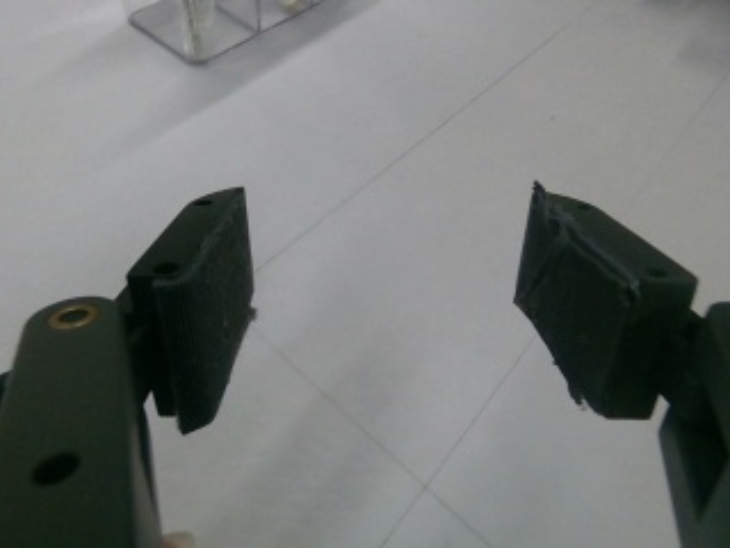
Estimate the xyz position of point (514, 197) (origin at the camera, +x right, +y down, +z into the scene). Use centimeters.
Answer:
(6.6, -3.4, 22.0)

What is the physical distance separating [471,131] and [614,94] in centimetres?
9.6

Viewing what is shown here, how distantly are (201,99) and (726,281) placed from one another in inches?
9.58

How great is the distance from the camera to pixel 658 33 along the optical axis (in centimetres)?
31.7

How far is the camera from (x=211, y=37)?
242mm

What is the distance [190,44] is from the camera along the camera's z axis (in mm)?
231

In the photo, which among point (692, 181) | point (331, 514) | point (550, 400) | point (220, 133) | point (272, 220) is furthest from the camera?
point (692, 181)

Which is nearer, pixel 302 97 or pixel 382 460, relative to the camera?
pixel 382 460

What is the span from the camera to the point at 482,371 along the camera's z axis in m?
0.17

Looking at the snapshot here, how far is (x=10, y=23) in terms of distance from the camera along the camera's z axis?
24.1 centimetres

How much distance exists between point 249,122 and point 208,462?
14.8cm

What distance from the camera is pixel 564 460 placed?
0.16m

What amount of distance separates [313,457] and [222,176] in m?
0.12

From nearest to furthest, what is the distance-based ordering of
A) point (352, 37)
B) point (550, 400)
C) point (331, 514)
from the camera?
point (331, 514)
point (550, 400)
point (352, 37)

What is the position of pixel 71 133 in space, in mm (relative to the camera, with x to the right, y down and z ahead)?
(-126, -60, 206)

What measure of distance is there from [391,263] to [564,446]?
0.09 m

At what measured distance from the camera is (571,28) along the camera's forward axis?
0.31m

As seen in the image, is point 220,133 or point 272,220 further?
point 220,133

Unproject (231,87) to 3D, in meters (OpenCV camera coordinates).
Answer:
(-0.064, -0.089, 0.234)

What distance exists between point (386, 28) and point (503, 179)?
12.0cm

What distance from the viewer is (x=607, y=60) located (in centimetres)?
29.1

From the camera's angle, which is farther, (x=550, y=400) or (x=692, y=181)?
(x=692, y=181)

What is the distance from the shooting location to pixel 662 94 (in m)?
0.28
